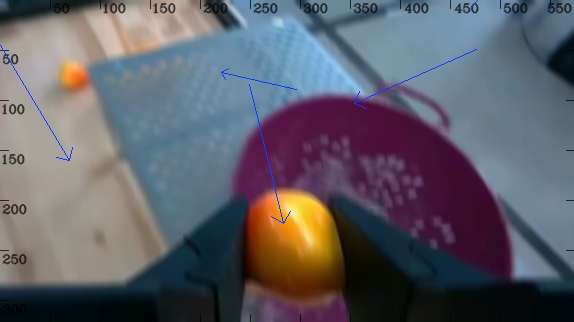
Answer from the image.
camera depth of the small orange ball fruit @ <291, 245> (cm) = 8.5
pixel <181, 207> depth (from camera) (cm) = 23.6
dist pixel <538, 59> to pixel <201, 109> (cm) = 261.6
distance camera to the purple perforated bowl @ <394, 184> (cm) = 24.1
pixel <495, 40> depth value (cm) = 229.6
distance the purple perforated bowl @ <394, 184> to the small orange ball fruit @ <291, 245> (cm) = 17.1
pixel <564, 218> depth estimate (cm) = 162.0
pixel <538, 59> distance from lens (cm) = 225.2
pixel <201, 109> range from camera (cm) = 28.4
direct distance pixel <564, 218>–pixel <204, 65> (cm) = 186.7
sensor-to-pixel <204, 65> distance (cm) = 31.1
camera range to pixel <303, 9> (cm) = 208.3
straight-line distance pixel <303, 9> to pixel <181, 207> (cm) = 207.8
